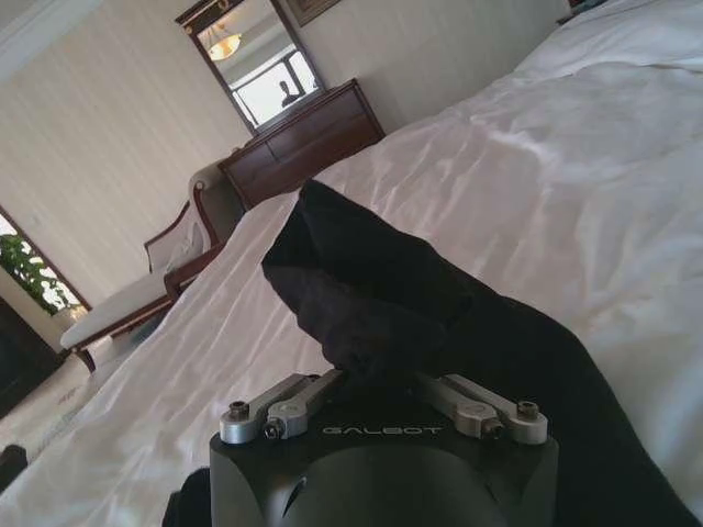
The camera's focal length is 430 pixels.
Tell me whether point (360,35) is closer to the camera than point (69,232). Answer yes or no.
yes
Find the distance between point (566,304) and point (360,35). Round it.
Straight-line distance, point (566,304) to point (360,35): 3.3 m.
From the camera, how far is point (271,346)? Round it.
Point (271,346) appears at a camera distance of 0.6 m.
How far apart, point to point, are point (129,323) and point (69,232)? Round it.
As the crow flies, point (129,323) to point (69,232) is 1.2 m.
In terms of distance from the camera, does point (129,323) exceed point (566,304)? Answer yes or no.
yes
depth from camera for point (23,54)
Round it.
The image puts point (23,54) at a depth of 3.3 m.
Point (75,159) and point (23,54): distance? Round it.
In the real scene, point (75,159) and point (23,54) are separated by 0.8 m, point to point.
